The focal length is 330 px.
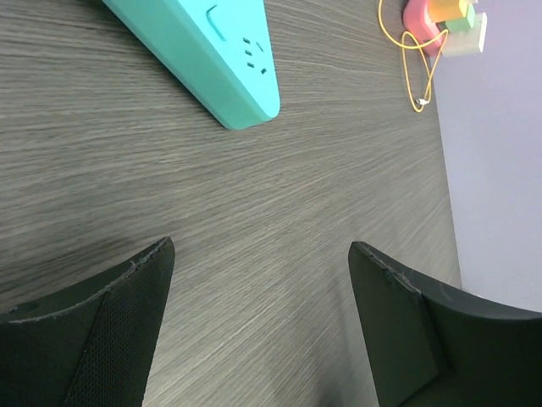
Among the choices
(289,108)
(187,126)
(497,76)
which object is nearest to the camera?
(187,126)

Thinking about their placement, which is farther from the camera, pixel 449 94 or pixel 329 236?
pixel 449 94

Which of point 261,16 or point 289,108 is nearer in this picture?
point 261,16

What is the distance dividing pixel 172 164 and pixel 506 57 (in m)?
0.652

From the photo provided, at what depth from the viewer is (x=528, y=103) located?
1.864 ft

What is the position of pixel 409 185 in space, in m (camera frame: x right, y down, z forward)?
(0.189, -0.027, 0.454)

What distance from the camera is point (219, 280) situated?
0.630ft

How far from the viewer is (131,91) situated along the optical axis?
16.0 cm

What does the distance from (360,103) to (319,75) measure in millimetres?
80

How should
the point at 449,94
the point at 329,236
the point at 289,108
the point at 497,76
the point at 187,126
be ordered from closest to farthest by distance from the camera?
the point at 187,126 → the point at 289,108 → the point at 329,236 → the point at 497,76 → the point at 449,94

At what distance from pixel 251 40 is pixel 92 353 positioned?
0.161 metres

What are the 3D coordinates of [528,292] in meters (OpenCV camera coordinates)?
(0.502, 0.169, 0.642)

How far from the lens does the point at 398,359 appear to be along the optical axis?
0.097 metres

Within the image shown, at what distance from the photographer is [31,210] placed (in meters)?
0.126

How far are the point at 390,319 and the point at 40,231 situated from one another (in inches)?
5.17

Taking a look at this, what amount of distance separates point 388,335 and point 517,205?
666mm

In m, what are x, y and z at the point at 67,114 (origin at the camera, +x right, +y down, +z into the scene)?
(-0.085, -0.038, 0.137)

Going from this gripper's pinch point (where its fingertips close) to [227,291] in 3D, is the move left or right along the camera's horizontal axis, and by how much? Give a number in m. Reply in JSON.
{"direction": "left", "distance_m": 0.023}

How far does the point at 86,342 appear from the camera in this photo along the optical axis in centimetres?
7.7

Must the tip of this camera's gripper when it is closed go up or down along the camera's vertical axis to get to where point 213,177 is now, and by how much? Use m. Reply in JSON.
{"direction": "up", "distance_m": 0.034}

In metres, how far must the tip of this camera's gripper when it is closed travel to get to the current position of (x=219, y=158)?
0.073

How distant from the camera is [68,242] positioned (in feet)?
0.440

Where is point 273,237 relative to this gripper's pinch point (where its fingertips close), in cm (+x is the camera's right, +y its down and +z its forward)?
(0.4, 0.4, 8.2)

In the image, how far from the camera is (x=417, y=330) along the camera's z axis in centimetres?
8.5

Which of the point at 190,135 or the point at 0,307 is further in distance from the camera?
the point at 190,135

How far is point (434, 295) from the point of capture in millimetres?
85

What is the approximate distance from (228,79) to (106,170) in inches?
2.84
